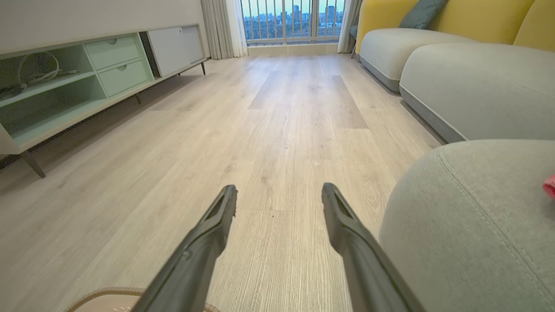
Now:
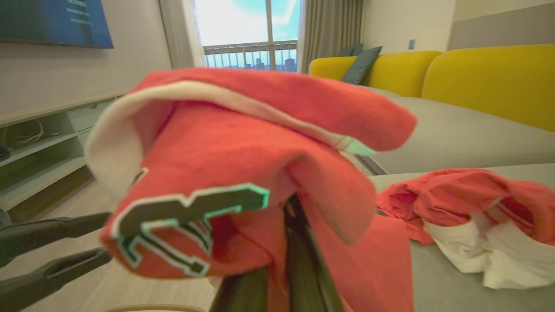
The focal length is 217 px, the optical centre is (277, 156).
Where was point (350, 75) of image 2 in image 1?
[414, 16]
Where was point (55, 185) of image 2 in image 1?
[81, 128]
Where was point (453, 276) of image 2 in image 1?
out of view
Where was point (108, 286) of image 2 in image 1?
[120, 244]
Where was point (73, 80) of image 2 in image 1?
[92, 13]
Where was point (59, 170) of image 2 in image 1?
[79, 112]
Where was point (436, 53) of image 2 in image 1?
out of view
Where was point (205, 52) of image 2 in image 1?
out of view
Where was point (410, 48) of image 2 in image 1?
out of view
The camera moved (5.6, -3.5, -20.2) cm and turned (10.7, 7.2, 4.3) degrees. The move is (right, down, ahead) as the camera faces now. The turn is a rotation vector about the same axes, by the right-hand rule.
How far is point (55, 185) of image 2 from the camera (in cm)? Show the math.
Match in image 1: (81, 128)
Lens distortion: too large to triangulate
Depth ≈ 142.5 cm
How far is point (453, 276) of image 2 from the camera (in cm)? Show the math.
Match in image 1: out of view, so can't triangulate
Depth ≈ 28.4 cm
